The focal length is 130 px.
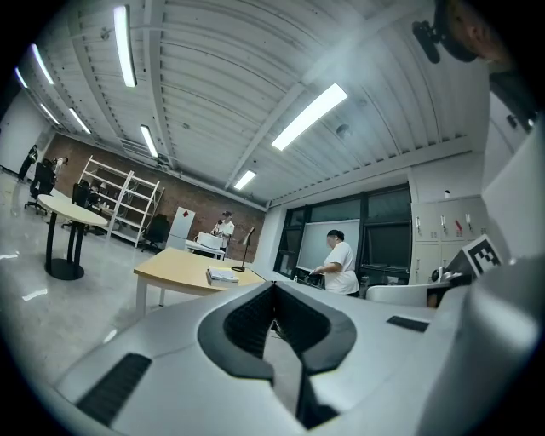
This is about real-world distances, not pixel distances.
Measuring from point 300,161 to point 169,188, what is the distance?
419.1 cm

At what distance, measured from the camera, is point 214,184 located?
170.50 inches

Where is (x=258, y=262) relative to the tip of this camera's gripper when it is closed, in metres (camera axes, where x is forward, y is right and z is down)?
(4.381, -0.491, 1.556)

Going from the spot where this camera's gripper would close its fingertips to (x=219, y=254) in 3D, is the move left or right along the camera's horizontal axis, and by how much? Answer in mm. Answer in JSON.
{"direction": "left", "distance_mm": 1084}

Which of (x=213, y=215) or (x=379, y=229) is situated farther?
(x=213, y=215)

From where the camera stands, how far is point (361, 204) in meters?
2.283

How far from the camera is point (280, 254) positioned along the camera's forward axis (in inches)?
161.71

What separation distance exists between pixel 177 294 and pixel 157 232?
226.7cm

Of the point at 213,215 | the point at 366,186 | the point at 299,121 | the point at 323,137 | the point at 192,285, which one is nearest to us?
the point at 192,285

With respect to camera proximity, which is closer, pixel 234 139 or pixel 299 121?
pixel 299 121

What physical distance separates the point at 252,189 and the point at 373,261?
390.6 centimetres

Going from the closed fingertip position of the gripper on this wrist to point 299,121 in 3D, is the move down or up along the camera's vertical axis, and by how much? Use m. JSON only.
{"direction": "up", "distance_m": 1.195}

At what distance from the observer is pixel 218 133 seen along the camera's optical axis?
2115 mm

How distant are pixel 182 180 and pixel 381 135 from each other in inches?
207.76

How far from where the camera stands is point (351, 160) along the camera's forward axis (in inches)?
78.57

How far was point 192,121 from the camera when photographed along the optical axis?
6.074 feet

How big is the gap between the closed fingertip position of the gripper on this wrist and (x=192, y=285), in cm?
76.2

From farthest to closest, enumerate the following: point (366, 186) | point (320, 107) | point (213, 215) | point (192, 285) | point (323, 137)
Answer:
point (213, 215) > point (366, 186) > point (323, 137) > point (320, 107) > point (192, 285)

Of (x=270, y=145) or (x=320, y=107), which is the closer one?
(x=320, y=107)

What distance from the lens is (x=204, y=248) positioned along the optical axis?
7.691 ft

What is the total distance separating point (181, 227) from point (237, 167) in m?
2.331

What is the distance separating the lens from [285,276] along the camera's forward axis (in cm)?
351.9

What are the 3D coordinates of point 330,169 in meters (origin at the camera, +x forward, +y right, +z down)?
(2.401, 1.207, -1.012)

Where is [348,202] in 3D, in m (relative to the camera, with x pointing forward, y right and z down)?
(2.727, 1.793, -0.377)

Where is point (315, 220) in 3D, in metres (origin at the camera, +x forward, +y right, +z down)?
(3.459, 1.212, 0.074)

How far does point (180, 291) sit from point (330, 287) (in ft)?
5.121

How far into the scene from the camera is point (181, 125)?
6.398 ft
